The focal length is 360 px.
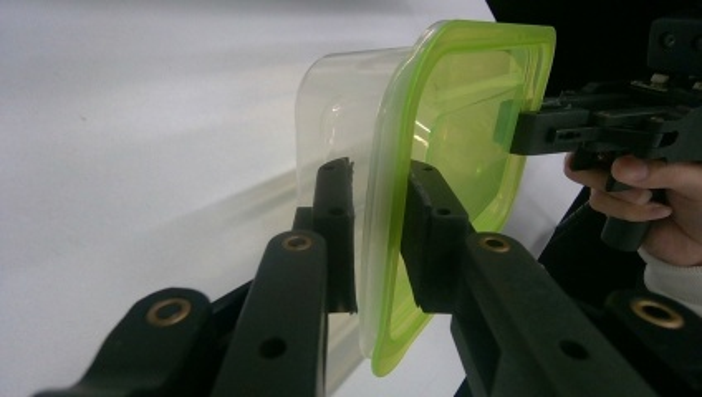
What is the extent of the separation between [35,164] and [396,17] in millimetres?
284

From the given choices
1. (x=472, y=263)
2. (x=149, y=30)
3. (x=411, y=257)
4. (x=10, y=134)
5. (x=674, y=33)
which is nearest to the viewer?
(x=472, y=263)

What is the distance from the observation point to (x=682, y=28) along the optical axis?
8.01 inches

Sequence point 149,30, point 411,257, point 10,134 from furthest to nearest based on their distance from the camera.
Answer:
point 149,30, point 10,134, point 411,257

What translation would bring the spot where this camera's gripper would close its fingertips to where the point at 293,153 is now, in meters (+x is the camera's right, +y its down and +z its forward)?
(-0.036, -0.020, 0.089)

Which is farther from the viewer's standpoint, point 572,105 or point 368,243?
point 572,105

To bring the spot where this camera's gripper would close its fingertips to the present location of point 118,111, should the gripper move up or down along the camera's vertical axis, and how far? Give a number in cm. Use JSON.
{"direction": "up", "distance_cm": 3.1}

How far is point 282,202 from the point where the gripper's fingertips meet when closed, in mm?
84

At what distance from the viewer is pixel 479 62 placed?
169 millimetres

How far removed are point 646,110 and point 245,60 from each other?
0.718ft

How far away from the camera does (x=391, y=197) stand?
0.321 feet

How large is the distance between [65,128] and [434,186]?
13.5cm

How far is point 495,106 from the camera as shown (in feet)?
0.609

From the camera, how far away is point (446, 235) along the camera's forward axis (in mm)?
81

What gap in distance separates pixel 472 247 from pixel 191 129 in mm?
138

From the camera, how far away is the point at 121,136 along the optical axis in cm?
14.3

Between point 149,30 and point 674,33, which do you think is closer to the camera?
point 149,30

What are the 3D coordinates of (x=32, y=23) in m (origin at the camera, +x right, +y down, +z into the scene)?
(-0.121, -0.066, 0.136)

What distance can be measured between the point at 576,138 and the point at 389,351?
0.497ft

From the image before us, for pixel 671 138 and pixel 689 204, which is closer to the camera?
pixel 671 138

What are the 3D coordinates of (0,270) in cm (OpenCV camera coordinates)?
(-10.7, 2.2, 10.9)

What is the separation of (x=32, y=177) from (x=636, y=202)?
0.302m

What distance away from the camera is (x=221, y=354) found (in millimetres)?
63

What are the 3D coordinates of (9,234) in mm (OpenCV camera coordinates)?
(-108, 11, 113)

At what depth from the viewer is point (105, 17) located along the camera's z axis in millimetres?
154

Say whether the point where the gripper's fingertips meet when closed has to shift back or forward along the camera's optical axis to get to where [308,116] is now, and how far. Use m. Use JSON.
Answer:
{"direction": "forward", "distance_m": 0.054}

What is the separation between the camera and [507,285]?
6.3 centimetres
